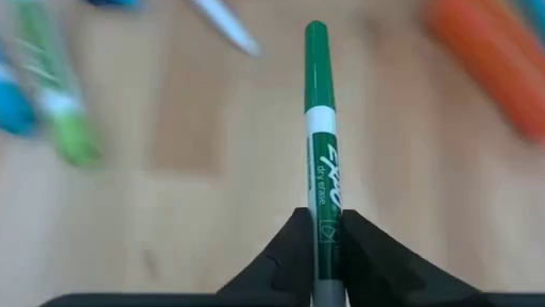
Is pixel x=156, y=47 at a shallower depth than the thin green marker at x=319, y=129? no
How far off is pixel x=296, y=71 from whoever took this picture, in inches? Looks like 8.9 inches.
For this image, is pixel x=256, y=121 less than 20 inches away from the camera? yes
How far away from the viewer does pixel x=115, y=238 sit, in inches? Maybe 7.3 inches.
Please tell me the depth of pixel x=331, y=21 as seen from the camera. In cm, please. Depth: 24.1 centimetres.
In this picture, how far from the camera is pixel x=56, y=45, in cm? Somewhere near 20.0 centimetres.
